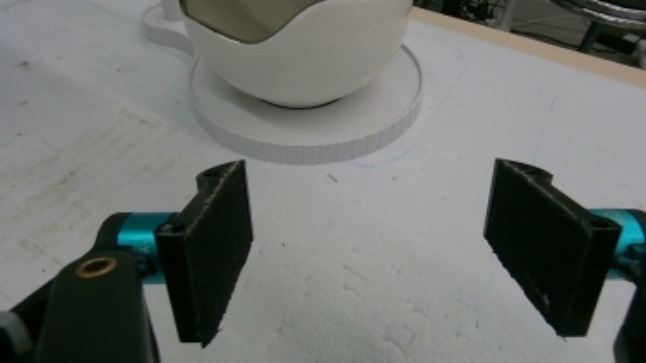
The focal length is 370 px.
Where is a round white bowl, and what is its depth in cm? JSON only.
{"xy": [300, 67], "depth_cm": 19.0}
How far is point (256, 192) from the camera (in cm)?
21.2
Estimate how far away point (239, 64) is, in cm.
19.3
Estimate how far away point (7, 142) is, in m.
0.23
